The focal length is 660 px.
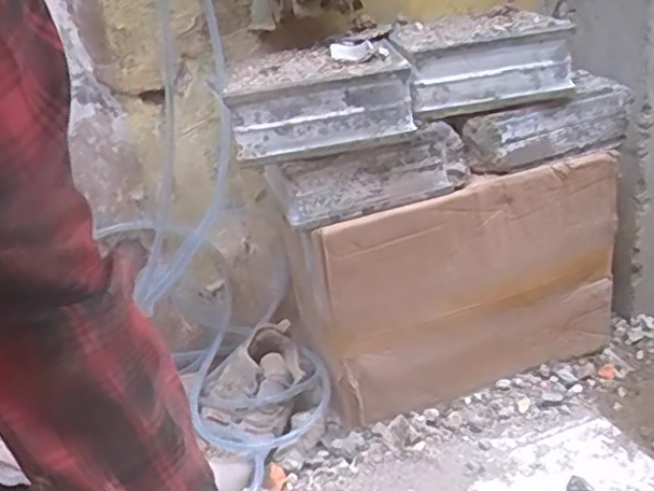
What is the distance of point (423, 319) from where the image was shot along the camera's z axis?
2.619 ft

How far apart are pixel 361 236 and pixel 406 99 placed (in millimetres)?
158

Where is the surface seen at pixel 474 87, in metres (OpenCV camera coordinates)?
(0.170, -0.181, 0.752)

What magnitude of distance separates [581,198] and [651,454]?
1.056ft

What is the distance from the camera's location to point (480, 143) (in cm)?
76.9

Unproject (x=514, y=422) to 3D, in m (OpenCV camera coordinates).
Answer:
(0.245, 0.231, 0.848)

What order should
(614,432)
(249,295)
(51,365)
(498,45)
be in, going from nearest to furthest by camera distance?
(51,365) < (498,45) < (614,432) < (249,295)

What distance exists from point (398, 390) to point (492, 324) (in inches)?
5.73

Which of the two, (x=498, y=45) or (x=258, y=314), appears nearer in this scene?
(x=498, y=45)

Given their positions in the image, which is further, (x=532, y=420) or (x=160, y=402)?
(x=532, y=420)

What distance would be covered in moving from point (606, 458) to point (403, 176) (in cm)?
41.6

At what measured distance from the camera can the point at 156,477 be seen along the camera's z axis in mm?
333

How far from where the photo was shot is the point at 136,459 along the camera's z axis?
32.1 centimetres

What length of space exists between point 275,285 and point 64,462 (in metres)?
0.686

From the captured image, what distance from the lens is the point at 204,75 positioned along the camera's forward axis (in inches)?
33.31

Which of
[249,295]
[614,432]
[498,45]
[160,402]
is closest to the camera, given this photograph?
[160,402]

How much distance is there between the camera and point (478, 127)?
0.759 metres

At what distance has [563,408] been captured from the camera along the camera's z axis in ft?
2.830

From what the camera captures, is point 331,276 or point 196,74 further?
point 196,74

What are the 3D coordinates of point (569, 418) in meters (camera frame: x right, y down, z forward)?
(0.318, 0.226, 0.849)

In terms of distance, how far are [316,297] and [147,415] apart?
1.627 feet

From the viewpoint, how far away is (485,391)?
88.0 centimetres

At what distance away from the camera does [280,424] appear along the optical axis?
0.840 metres
